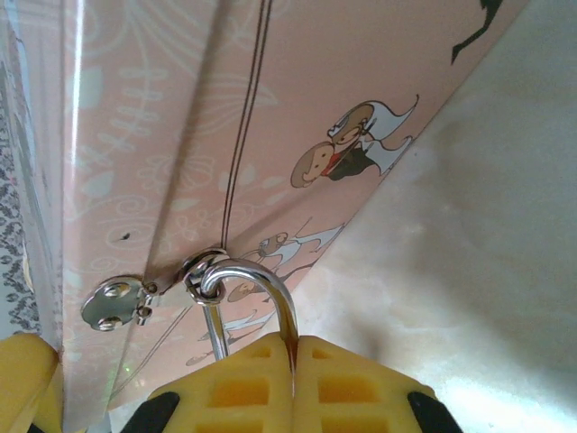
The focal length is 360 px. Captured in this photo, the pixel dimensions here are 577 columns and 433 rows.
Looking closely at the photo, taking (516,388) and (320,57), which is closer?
(320,57)

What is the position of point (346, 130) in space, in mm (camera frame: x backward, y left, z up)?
(-80, -13, 20)

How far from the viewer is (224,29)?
50 millimetres

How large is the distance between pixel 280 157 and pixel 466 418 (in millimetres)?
89

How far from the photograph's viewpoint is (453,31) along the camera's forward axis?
2.82 inches

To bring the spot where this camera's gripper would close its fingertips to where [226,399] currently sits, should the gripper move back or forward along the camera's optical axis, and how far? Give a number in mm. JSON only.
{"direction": "back", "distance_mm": 23}

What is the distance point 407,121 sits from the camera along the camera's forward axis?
9.0 cm

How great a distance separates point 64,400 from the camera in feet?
0.42

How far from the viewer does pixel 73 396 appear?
0.409ft

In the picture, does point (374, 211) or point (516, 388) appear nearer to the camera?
point (516, 388)

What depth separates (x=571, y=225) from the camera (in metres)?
0.07

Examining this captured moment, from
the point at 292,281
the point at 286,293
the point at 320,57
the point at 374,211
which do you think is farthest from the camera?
the point at 292,281

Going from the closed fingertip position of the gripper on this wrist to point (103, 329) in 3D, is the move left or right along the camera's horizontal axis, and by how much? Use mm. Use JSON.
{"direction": "left", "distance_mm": 48}

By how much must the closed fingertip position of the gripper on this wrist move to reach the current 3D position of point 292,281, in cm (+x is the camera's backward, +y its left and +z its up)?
(-4.8, -0.1, 1.1)

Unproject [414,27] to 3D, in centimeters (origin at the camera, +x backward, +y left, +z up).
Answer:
(-6.6, -2.4, 3.6)

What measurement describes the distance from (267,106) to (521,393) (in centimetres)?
9.1

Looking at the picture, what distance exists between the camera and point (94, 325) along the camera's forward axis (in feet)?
0.29

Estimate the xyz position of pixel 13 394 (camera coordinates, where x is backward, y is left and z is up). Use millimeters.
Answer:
(-100, 78, -50)

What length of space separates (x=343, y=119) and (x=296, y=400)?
0.06 metres

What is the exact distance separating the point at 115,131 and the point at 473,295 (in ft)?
0.30

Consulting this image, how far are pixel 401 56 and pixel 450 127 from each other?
3.0 cm

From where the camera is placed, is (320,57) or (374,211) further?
(374,211)

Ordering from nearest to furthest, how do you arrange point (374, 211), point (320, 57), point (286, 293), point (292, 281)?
point (320, 57)
point (286, 293)
point (374, 211)
point (292, 281)

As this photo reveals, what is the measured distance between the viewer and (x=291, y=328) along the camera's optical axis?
0.09 meters

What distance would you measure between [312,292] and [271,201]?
66 millimetres

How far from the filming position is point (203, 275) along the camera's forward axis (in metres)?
0.09

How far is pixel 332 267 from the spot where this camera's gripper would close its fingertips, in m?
0.05
